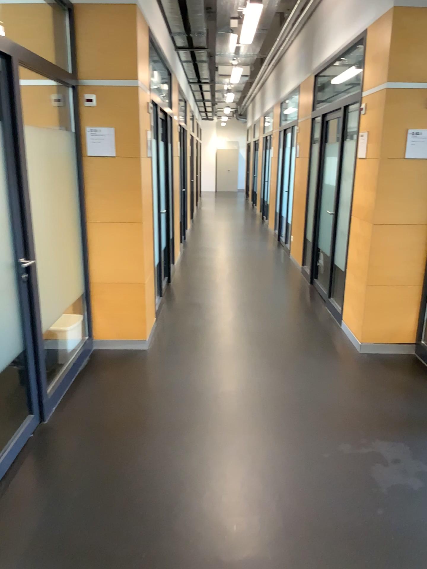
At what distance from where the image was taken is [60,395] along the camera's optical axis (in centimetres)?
310

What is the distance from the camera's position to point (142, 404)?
10.2 feet

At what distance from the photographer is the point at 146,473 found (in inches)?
95.4

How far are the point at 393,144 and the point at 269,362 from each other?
1.92m

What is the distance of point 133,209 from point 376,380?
2236 mm

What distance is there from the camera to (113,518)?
212cm

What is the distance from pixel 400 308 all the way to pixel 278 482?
2.04m

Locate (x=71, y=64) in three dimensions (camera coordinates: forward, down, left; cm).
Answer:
(342, -155, 102)

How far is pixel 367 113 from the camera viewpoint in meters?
3.71

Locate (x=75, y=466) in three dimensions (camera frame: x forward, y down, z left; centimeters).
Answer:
(247, 98, 71)

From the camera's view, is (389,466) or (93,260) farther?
(93,260)

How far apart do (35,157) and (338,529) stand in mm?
3104

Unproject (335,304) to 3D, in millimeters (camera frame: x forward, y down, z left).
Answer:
(4574, 254, -1191)

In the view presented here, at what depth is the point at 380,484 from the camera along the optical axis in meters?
2.36

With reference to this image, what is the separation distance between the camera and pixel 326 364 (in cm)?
372

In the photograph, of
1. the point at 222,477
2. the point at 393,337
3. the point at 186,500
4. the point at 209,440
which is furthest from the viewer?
the point at 393,337

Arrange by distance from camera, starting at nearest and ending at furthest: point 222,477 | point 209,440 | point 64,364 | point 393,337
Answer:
point 222,477 < point 209,440 < point 64,364 < point 393,337

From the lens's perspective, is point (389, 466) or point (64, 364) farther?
point (64, 364)

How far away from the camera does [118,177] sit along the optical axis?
363 cm

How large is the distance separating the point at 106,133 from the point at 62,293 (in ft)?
4.20

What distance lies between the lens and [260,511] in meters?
2.18

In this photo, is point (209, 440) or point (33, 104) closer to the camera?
point (209, 440)

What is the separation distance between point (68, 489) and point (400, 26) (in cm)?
370
